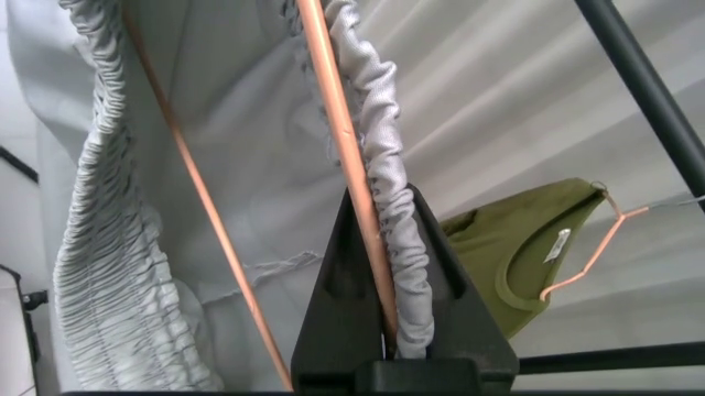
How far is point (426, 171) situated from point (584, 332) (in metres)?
0.681

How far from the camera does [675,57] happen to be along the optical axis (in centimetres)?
76.6

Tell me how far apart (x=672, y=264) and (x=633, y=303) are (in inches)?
5.05

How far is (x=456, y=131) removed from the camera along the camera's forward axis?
3.895 ft

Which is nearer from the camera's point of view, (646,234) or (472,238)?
(472,238)

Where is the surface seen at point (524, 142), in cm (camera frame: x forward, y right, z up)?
(103.0, 50.1, 15.4)

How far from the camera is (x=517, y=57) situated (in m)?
1.023

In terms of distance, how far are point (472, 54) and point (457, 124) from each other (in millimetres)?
222

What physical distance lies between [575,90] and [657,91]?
0.599 m

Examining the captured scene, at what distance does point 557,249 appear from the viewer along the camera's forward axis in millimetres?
432

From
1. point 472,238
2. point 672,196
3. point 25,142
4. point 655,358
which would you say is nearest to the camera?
point 655,358

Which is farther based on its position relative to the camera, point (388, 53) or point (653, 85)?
point (388, 53)

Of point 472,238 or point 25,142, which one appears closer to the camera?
point 472,238

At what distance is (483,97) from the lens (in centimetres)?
110.9

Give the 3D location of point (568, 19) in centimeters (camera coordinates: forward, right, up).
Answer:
(91.3, 56.0, 45.6)

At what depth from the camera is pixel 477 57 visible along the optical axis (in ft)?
3.651

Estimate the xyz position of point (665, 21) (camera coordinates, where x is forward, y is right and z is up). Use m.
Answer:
(0.776, 0.689, 0.382)

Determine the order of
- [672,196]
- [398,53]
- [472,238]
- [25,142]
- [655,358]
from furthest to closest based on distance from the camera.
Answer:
[398,53]
[25,142]
[672,196]
[472,238]
[655,358]

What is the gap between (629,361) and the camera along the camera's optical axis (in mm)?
399

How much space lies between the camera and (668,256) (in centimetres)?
81.5

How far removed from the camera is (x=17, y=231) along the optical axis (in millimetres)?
875

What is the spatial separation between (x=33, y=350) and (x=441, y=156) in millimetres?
1167

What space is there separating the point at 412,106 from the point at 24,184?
1199 mm
